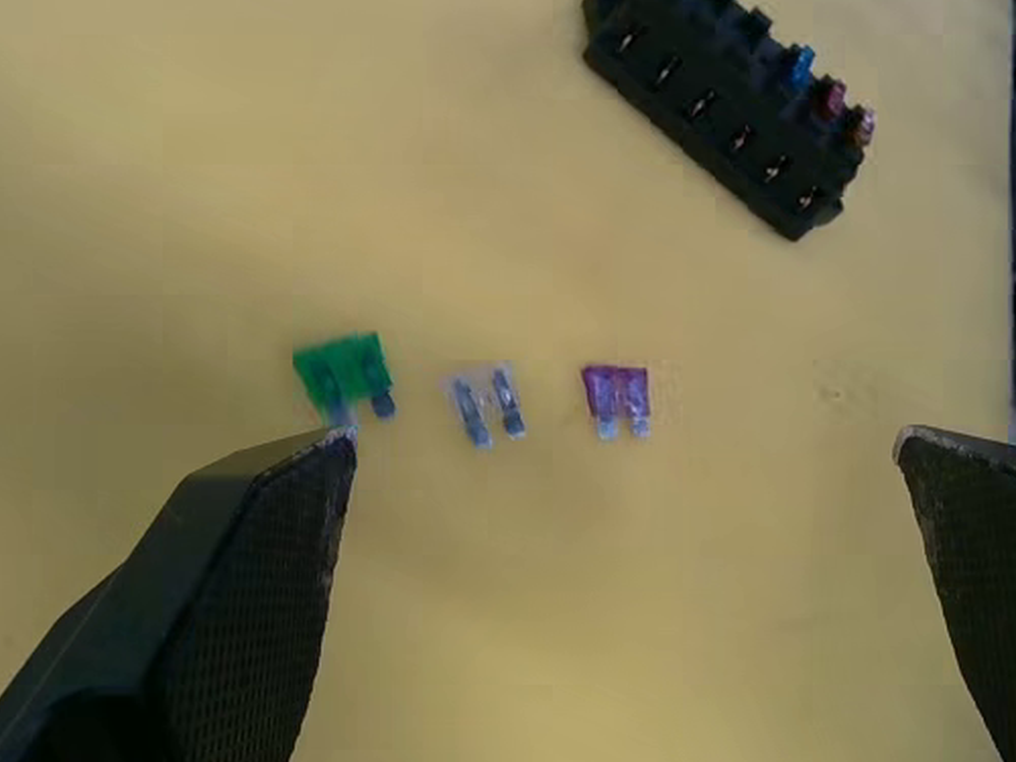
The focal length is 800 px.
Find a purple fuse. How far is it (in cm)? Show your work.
Location: (606, 395)
Opposite edges: (614, 367), (619, 434)
Span in pixels = √((619 − 614)² + (434 − 367)²) = 67 px
True span ≈ 1.7 cm
Distance from the camera = focal length × true span / span in pixels = 800 × 1.7 / 67 = 20.3 cm
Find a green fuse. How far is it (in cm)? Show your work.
Location: (346, 376)
Opposite edges: (333, 338), (356, 422)
Span in pixels = √((356 − 333)² + (422 − 338)²) = 87 px
True span ≈ 1.8 cm
Distance from the camera = focal length × true span / span in pixels = 800 × 1.8 / 87 = 16.6 cm
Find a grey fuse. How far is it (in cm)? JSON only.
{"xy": [484, 403], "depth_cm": 18.5}
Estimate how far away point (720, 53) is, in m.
0.239
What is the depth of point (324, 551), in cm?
8.9
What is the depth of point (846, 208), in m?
0.295
